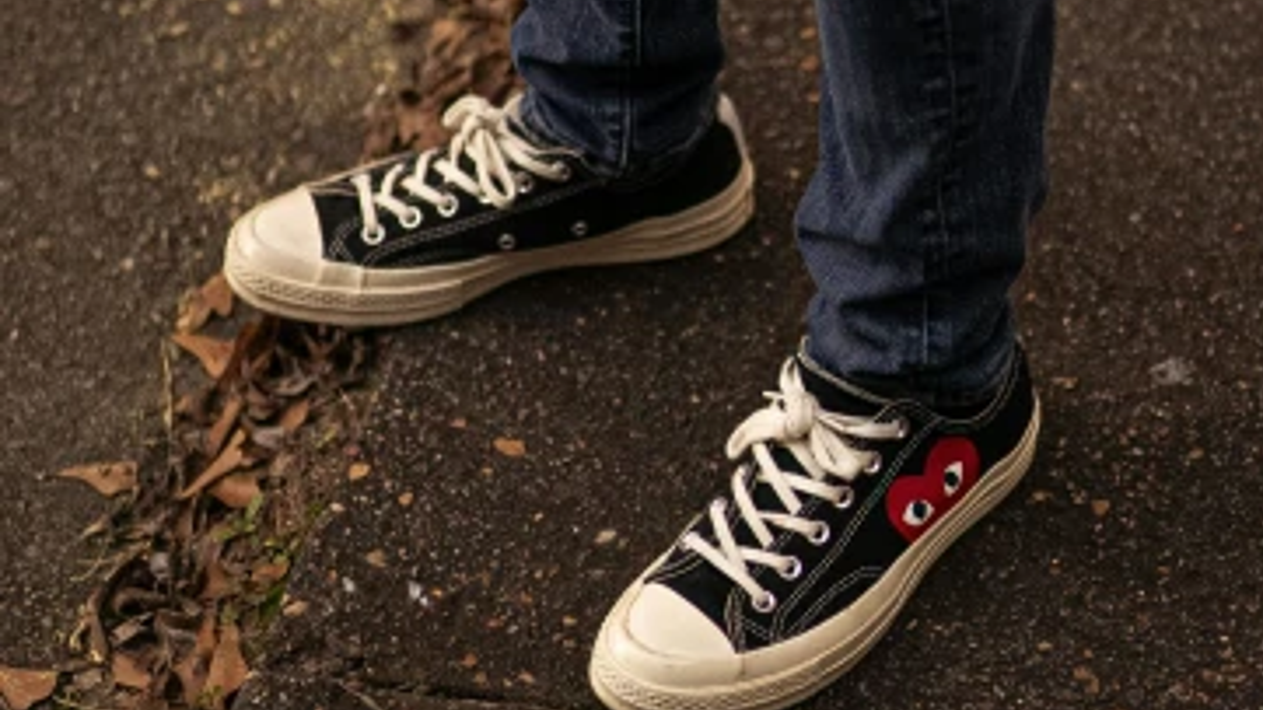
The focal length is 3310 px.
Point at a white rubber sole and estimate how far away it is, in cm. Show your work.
Pixel: (477, 274)
Endpoints: (239, 295), (750, 218)
Size in the image = √((750 - 239)² + (295 - 218)²) = 517 px
Actual size ≈ 26.8 cm
Distance from the camera = focal length · actual size / size in the image = 3310 · 26.8 / 517 = 171.6 cm
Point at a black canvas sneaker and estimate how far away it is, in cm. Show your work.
Pixel: (477, 222)
Endpoints: (232, 264), (750, 173)
Size in the image = √((750 - 232)² + (264 - 173)²) = 526 px
Actual size ≈ 27.2 cm
Distance from the camera = focal length · actual size / size in the image = 3310 · 27.2 / 526 = 171.2 cm
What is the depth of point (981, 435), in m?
1.59
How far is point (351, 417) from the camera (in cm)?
170.2
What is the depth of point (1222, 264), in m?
1.78
